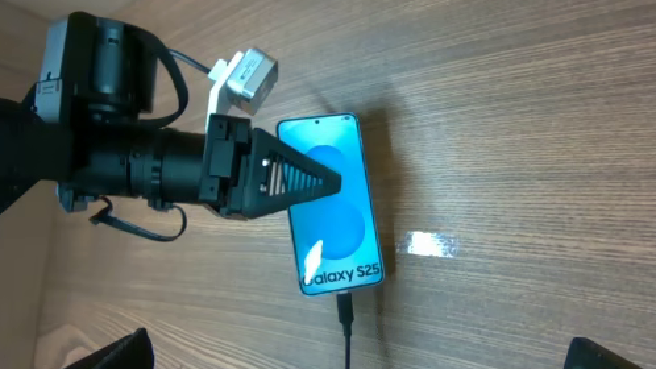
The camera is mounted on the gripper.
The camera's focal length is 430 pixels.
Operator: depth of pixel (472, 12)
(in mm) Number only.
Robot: 343
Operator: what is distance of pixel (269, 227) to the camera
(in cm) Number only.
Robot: 45.4
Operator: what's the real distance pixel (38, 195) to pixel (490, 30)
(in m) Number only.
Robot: 0.834
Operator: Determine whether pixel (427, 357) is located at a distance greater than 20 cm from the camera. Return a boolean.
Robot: True
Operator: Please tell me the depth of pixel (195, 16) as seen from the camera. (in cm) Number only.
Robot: 61.9
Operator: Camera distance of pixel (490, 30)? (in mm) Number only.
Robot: 330
